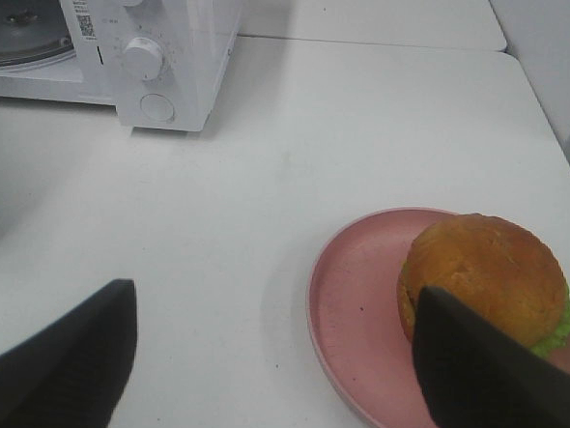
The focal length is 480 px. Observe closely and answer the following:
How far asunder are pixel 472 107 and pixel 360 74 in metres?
0.14

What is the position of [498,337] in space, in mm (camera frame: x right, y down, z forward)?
(42, 24, 97)

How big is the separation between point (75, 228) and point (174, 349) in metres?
0.16

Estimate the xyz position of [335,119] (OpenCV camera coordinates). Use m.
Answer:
(0.060, -0.112, 0.565)

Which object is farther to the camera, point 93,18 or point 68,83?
point 68,83

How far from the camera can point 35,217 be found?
0.46 m

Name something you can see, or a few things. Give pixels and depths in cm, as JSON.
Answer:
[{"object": "burger", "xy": [483, 279], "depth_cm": 30.2}, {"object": "pink plate", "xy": [354, 310], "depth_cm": 39.5}]

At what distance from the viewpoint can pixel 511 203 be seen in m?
0.48

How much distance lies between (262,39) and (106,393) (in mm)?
647

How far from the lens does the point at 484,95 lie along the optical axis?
23.73 inches

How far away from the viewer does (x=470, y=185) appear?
49.9cm

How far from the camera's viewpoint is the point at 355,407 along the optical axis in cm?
32.6

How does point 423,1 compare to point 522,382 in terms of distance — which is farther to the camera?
point 423,1

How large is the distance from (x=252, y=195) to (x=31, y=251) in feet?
0.68

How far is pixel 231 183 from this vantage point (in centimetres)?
49.5

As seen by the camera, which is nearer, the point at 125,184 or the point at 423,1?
the point at 125,184

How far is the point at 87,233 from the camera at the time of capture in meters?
0.45

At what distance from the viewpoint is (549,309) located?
0.971 ft
